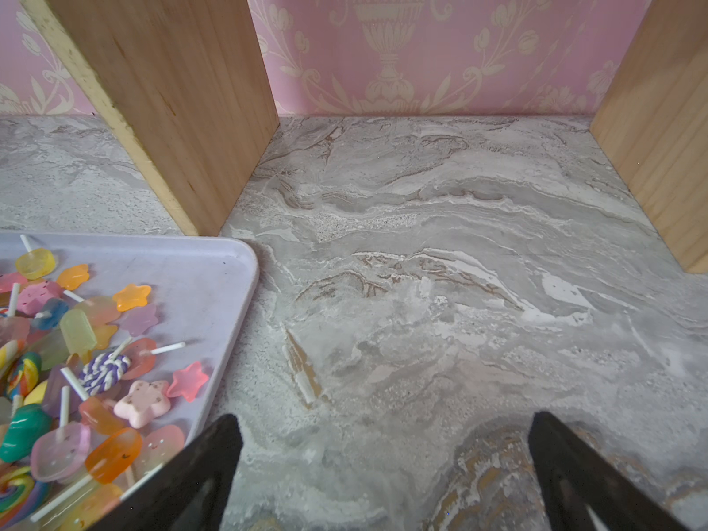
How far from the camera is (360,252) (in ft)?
0.80

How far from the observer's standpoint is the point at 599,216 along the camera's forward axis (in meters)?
0.24

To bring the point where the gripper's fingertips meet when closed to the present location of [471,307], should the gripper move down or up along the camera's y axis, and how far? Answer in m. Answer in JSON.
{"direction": "up", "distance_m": 0.022}

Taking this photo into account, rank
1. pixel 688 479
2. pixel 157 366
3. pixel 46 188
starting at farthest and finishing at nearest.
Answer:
pixel 46 188 → pixel 157 366 → pixel 688 479

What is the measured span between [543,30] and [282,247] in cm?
37.2

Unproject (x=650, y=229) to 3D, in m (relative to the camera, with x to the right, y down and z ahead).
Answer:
(0.250, -0.028, 0.228)

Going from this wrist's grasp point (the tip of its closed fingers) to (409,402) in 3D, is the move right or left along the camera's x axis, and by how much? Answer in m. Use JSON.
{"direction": "right", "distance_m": 0.023}

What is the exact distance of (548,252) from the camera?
0.22 meters

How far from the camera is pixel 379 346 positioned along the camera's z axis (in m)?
0.19

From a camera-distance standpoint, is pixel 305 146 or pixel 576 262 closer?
pixel 576 262

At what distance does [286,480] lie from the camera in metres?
0.16

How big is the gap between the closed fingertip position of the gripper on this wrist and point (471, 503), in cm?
8.8

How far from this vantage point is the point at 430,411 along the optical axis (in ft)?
0.55

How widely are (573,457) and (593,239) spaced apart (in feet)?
0.73

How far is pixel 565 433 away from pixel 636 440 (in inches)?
4.90

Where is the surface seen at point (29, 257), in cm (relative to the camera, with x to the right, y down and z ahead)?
(-24.9, -0.6, 25.4)

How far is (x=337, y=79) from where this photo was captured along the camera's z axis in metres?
0.39

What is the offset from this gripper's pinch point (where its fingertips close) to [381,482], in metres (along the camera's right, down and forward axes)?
(0.005, 0.053, 0.055)

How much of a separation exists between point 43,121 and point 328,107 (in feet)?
1.22

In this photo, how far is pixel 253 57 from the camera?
0.31 meters

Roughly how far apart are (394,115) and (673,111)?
28.8 centimetres

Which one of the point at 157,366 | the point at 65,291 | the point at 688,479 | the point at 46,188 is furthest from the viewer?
the point at 46,188

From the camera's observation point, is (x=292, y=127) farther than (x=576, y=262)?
Yes

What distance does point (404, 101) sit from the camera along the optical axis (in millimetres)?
397

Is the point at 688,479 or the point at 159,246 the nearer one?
the point at 688,479

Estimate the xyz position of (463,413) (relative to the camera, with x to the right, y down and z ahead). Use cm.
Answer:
(6.3, 7.8, 16.5)

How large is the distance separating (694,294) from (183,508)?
12.08 inches
